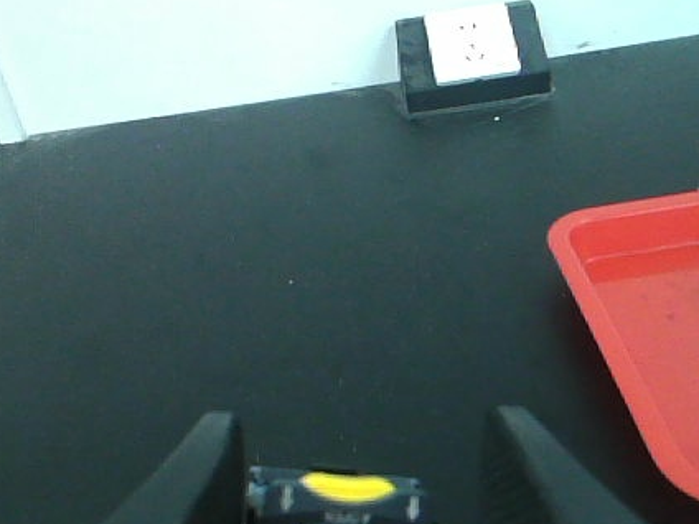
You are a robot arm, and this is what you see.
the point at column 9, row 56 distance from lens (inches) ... 34.7
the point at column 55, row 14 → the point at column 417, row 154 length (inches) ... 16.3
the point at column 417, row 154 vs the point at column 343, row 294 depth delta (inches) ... 6.4
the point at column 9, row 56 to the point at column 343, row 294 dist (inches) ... 20.5
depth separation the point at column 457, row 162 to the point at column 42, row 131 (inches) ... 7.6
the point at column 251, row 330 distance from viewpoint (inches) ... 22.7
